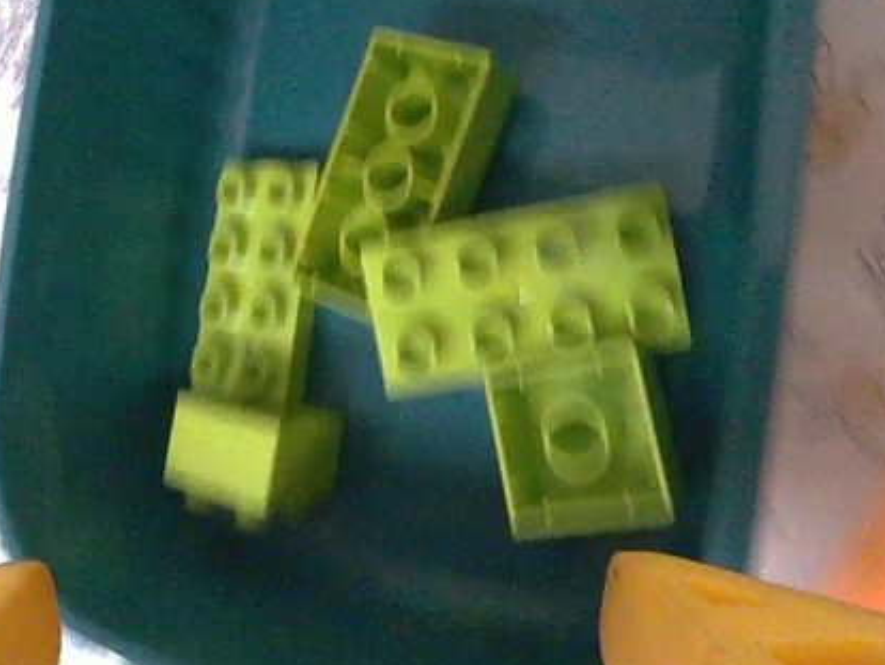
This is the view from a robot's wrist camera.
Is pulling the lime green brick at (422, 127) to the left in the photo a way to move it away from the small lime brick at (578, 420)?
yes

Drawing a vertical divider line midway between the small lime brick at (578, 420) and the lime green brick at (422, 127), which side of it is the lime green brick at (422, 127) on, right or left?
left

